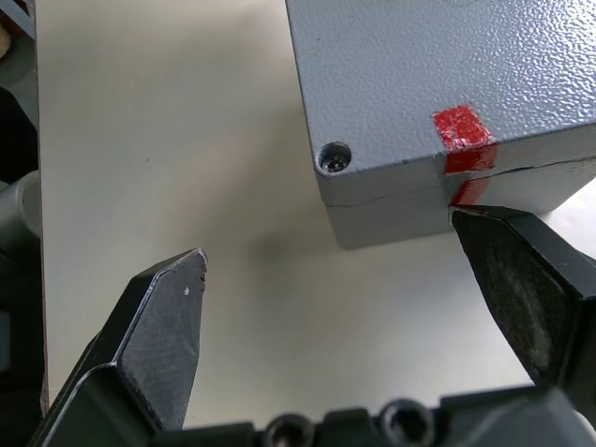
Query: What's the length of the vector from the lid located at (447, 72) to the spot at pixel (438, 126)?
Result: 1.5 centimetres.
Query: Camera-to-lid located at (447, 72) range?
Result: 8.3 centimetres.
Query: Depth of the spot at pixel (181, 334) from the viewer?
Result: 8.2 centimetres.
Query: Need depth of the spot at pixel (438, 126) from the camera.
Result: 7.9 centimetres.
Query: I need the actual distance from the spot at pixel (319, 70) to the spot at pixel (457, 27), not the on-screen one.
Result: 3.5 centimetres.
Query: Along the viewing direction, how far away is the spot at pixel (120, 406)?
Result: 6.1 centimetres.
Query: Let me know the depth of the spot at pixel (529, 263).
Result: 6.9 centimetres.
